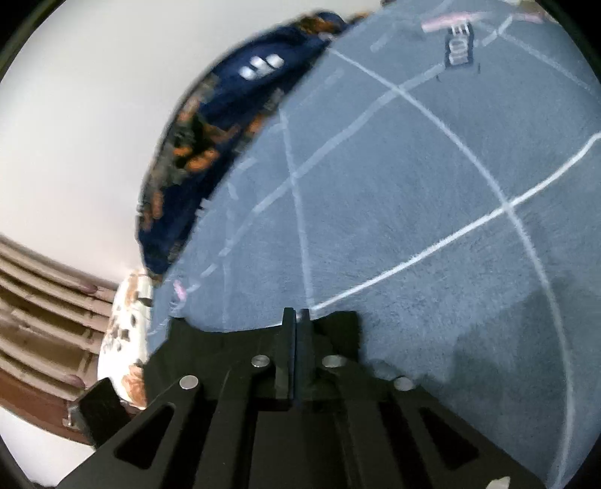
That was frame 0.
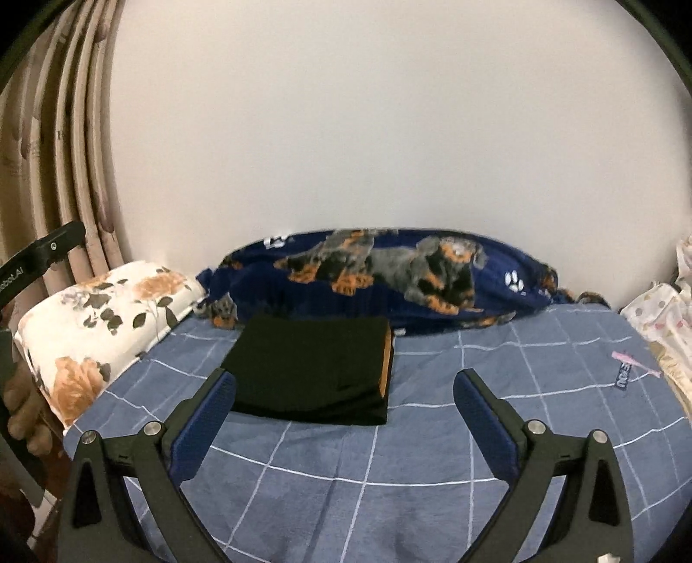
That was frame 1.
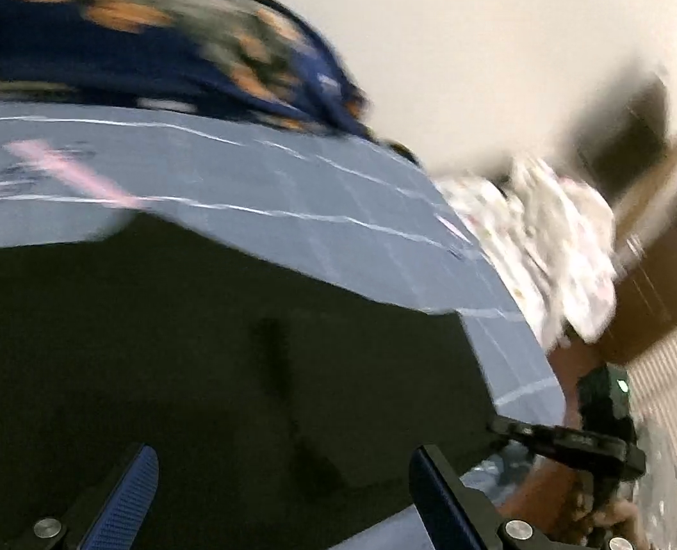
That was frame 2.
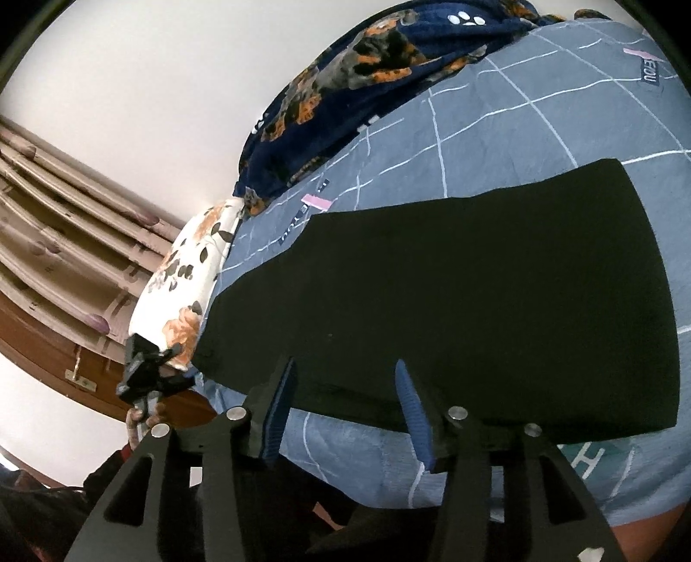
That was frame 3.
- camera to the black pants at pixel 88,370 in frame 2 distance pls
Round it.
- 0.17 metres
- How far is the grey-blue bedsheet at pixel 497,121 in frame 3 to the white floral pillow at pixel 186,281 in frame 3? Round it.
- 0.84 metres
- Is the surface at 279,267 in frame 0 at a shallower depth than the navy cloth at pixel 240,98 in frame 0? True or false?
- true
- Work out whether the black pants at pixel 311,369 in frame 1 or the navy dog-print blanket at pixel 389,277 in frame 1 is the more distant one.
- the navy dog-print blanket
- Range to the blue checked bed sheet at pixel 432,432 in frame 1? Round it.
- 0.29 metres
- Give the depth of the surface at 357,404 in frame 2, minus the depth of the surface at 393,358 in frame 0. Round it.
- 0.18 metres
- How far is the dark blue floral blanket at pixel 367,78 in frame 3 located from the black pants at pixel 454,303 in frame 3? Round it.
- 0.39 metres
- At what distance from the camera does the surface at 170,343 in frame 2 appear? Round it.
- 0.21 metres
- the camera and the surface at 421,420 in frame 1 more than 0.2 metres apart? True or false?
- true
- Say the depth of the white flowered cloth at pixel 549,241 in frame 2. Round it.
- 1.04 metres
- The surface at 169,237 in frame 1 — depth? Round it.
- 0.75 metres
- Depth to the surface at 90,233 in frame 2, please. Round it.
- 0.23 metres
